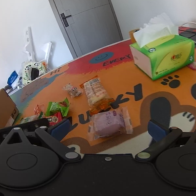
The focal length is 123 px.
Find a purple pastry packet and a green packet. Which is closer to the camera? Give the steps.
Purple pastry packet: pixel (109, 123), depth ~ 16.4 cm
Green packet: pixel (58, 107), depth ~ 23.2 cm
Depths: 16.4 < 23.2
Closer to the camera: purple pastry packet
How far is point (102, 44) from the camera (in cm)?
188.3
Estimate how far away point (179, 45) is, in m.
0.209
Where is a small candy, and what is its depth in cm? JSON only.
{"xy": [73, 90], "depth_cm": 28.1}
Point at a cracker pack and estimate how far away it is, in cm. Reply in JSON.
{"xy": [96, 92], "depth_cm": 23.3}
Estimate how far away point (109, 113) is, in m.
0.177
